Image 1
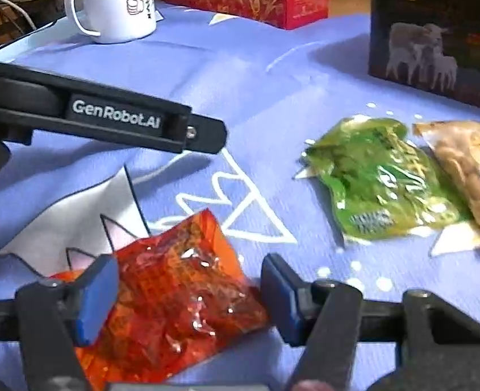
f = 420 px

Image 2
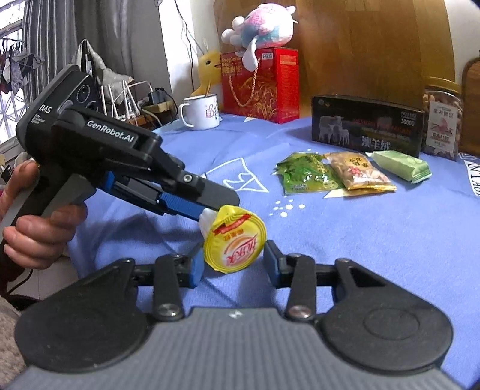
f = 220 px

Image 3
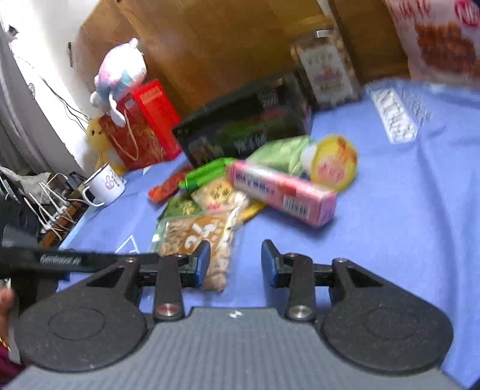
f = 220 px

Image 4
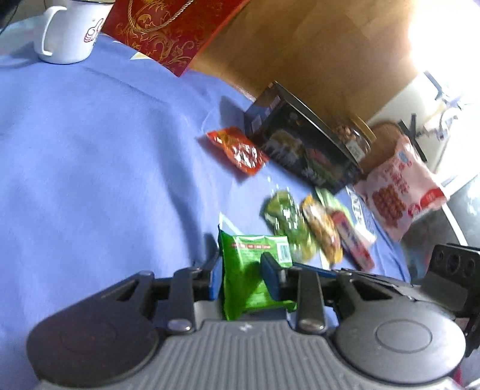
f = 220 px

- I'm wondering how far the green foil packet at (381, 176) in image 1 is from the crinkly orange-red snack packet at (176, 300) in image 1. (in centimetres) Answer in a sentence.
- Measured point to point, the crinkly orange-red snack packet at (176, 300) in image 1 and the green foil packet at (381, 176) in image 1 are 11.9 cm apart.
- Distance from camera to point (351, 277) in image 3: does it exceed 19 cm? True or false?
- false
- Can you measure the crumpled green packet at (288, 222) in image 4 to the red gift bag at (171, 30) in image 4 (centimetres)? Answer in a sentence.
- Between the crumpled green packet at (288, 222) in image 4 and the red gift bag at (171, 30) in image 4, the distance is 31.0 cm.
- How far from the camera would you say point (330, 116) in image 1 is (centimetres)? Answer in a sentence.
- Point (330, 116) in image 1 is at a depth of 25.5 cm.
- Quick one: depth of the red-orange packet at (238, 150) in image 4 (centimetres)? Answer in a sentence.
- The camera is separated from the red-orange packet at (238, 150) in image 4 by 25.1 cm.
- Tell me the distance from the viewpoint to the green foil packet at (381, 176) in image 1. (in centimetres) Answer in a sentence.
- From where the picture was taken, the green foil packet at (381, 176) in image 1 is about 19.3 cm away.
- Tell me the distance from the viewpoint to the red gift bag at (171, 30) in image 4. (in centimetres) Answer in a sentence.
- The distance between the lens and the red gift bag at (171, 30) in image 4 is 23.5 cm.
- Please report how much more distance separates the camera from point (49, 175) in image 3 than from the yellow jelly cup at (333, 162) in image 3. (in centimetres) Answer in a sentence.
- Point (49, 175) in image 3 is more remote from the camera than the yellow jelly cup at (333, 162) in image 3 by 58.4 cm.
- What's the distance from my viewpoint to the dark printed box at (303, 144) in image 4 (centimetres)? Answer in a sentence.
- The image puts the dark printed box at (303, 144) in image 4 at a depth of 30.4 cm.
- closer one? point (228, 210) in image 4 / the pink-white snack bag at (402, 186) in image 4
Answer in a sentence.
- Checking point (228, 210) in image 4 against the pink-white snack bag at (402, 186) in image 4, the one with less depth is point (228, 210) in image 4.
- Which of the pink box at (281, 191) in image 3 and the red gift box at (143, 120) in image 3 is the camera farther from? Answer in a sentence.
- Comparing the red gift box at (143, 120) in image 3 and the pink box at (281, 191) in image 3, the more distant object is the red gift box.
